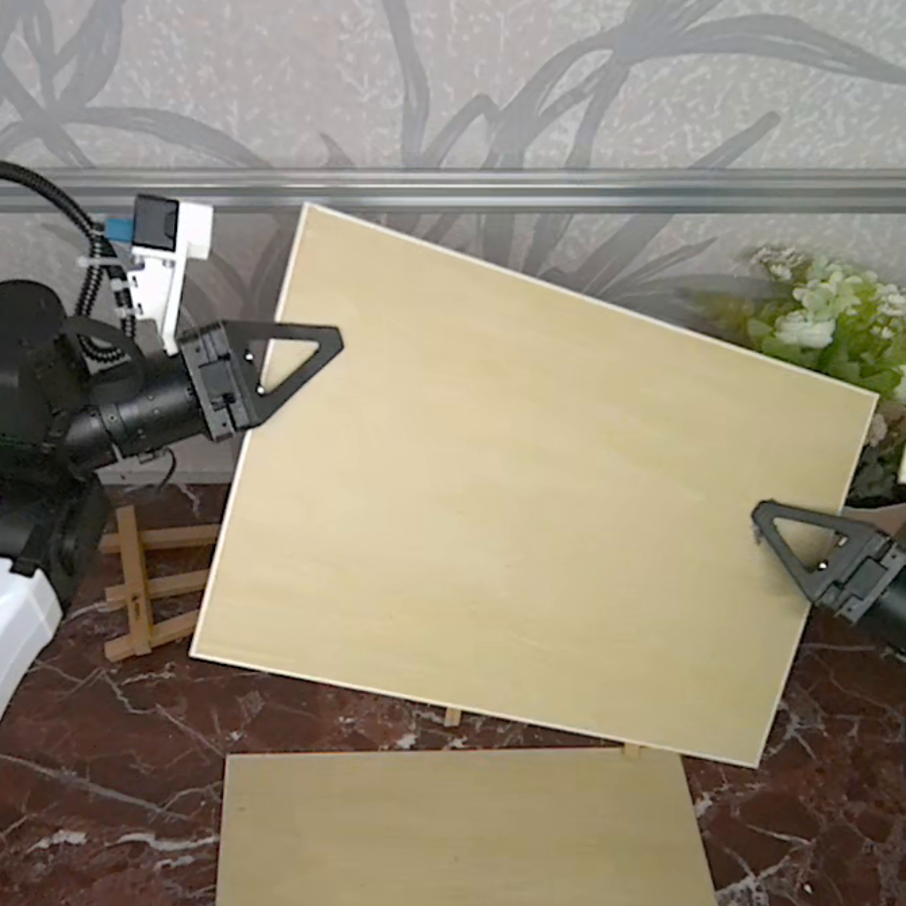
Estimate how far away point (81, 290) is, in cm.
59.4
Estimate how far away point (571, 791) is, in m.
0.98
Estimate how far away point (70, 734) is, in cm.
100.6
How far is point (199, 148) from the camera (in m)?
0.95
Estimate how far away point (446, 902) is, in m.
0.91
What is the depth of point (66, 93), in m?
0.91
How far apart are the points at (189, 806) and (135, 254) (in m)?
0.56
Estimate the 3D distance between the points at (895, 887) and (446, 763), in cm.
42.2
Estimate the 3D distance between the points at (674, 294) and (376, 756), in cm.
58.9
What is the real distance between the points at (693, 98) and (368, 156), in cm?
30.5
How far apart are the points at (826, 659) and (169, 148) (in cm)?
84.9
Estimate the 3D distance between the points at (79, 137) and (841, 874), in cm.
98.7
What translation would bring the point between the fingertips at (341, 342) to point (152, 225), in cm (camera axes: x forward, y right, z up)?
-5.0, -11.0, 5.8
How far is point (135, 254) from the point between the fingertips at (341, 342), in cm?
13.5
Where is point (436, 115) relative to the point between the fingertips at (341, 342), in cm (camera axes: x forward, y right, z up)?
29.3, 8.2, 27.8
